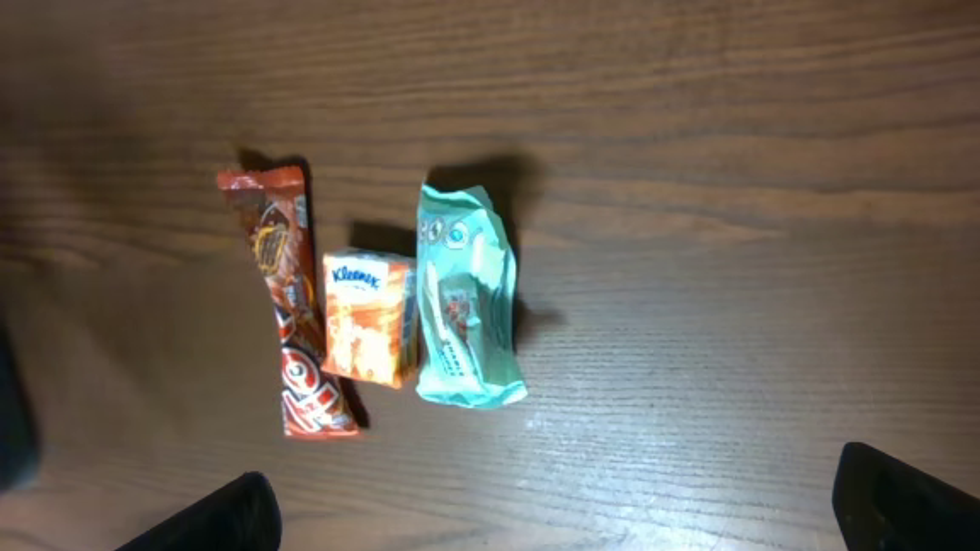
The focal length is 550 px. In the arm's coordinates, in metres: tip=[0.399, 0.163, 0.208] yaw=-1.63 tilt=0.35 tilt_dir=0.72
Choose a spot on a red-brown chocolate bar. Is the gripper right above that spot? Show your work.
Red-brown chocolate bar: pixel (266, 194)
Going straight down, the gripper lands at: (640, 299)
Error right in the image ≈ -0.216 m
Error up in the image ≈ 0.055 m
Image right, in the arm's axes = (cos(yaw), sin(yaw)) = (cos(-1.63), sin(-1.63)) = (-0.059, -0.998)
Image up, in the arm's axes = (-sin(yaw), cos(yaw)) = (0.998, -0.059)
Move = error right × image right + error up × image up = -0.216 × (-0.059, -0.998) + 0.055 × (0.998, -0.059) = (0.068, 0.212) m
New position = tip + move = (0.399, 0.163) + (0.068, 0.212) = (0.467, 0.375) m
Distance to move = √(0.068² + 0.212²) = 0.223 m
Lined up (within 0.02 m)? 0.223 ≥ 0.02, so no
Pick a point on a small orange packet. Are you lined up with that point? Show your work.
Small orange packet: pixel (371, 356)
Going straight down, the gripper lands at: (640, 299)
Error right in the image ≈ -0.144 m
Error up in the image ≈ -0.034 m
Image right, in the arm's axes = (cos(yaw), sin(yaw)) = (cos(-1.63), sin(-1.63)) = (-0.059, -0.998)
Image up, in the arm's axes = (-sin(yaw), cos(yaw)) = (0.998, -0.059)
Move = error right × image right + error up × image up = -0.144 × (-0.059, -0.998) + (-0.034) × (0.998, -0.059) = (-0.025, 0.146) m
New position = tip + move = (0.399, 0.163) + (-0.025, 0.146) = (0.374, 0.309) m
Distance to move = √((-0.025)² + 0.146²) = 0.148 m
Lined up (within 0.02 m)? 0.148 ≥ 0.02, so no
